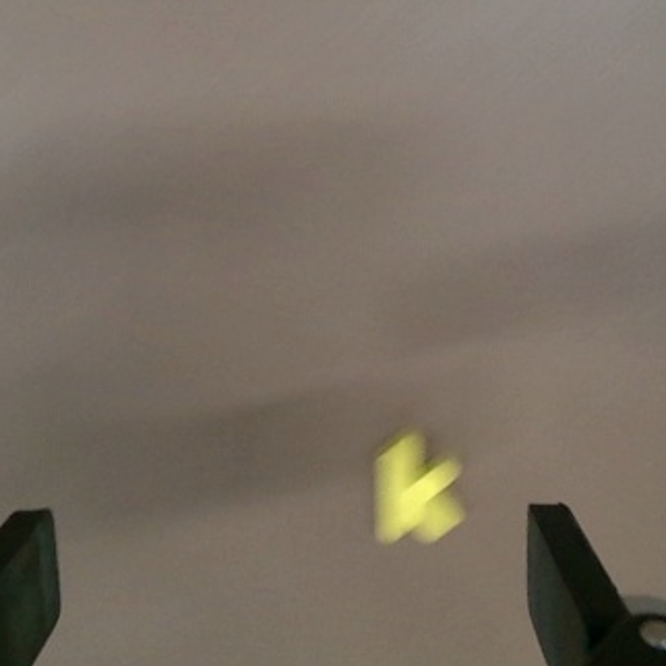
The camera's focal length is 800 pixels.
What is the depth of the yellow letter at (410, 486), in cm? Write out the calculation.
Real size ≈ 2.7 cm
Edges: (375, 488), (454, 485)
Apparent size = √((454 − 375)² + (488 − 485)²) = 79 px
Distance = focal length × real size / apparent size = 800 × 2.7 / 79 = 27.3 cm
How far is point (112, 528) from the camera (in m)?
0.278
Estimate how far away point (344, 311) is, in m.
0.260
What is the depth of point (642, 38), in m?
0.240
